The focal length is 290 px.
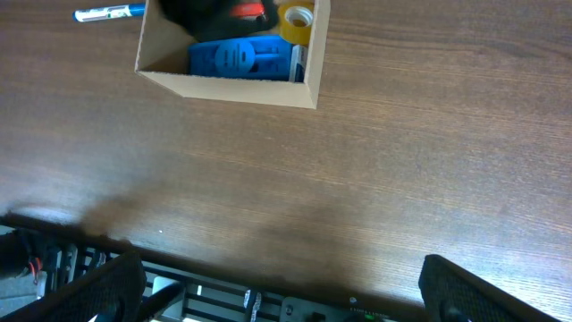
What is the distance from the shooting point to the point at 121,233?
0.423 meters

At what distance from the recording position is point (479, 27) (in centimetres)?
34.0

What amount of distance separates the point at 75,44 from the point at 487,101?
59.3cm

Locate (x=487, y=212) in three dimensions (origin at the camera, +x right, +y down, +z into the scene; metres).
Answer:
(0.234, 0.060, 0.329)

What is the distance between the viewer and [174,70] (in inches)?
14.99

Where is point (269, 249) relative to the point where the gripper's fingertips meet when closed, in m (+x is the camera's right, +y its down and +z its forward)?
(-0.018, 0.081, 0.283)

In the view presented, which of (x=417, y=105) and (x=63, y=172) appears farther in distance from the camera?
(x=63, y=172)

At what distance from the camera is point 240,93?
345 millimetres

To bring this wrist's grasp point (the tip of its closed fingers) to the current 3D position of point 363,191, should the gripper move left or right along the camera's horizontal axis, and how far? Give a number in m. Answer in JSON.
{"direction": "right", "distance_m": 0.099}

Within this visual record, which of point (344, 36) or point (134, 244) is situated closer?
point (344, 36)

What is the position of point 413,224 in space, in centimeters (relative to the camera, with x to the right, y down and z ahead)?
(15.5, 7.6, 34.4)

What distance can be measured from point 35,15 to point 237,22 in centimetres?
36.7

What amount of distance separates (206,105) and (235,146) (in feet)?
0.242

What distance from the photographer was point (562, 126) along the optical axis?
31.8 cm

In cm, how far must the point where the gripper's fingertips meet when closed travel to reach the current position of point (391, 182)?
28.8

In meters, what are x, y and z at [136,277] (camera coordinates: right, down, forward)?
(-0.046, 0.037, 0.091)

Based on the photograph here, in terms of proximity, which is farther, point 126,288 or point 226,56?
point 226,56

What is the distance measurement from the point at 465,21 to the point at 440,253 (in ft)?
0.908

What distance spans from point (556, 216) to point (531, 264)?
59mm

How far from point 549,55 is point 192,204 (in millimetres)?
469

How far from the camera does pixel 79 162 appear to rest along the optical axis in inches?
17.48

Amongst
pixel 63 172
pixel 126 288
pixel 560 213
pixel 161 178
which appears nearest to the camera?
pixel 126 288

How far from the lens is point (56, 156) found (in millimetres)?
454

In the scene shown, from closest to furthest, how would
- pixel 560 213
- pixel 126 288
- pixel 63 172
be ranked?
pixel 126 288, pixel 560 213, pixel 63 172

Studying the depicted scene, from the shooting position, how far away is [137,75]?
431 millimetres

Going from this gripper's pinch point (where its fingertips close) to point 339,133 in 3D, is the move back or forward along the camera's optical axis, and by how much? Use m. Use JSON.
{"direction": "forward", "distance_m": 0.272}

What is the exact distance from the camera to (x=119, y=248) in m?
0.423
